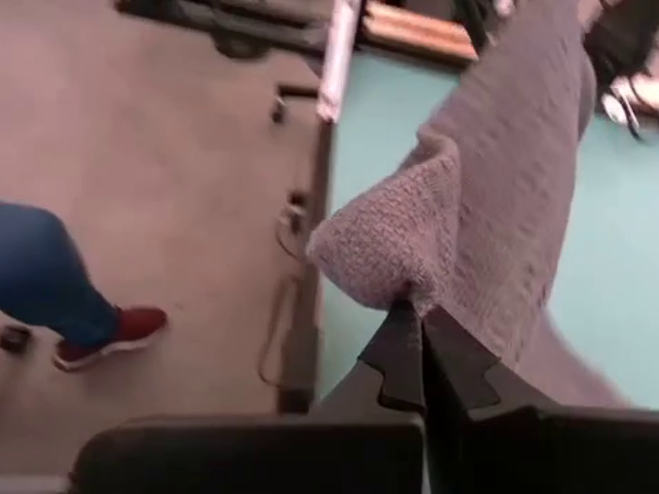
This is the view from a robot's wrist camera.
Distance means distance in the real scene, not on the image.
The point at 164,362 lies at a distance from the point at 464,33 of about 3 feet.
